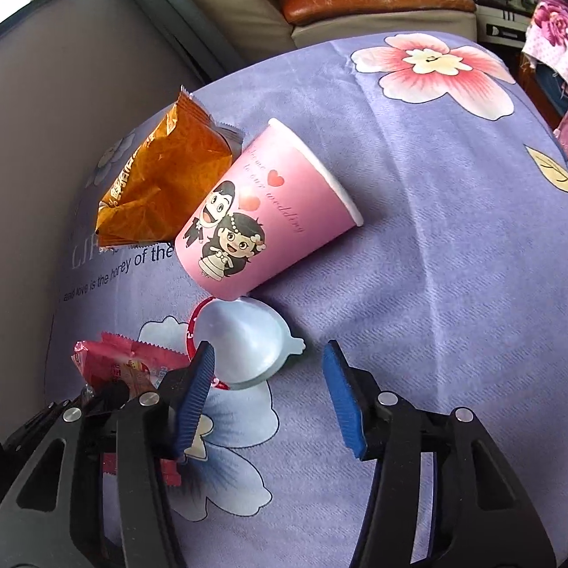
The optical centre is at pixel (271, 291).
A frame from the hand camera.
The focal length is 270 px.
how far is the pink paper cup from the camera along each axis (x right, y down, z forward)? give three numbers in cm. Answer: (0.4, -3.2, 11.4)
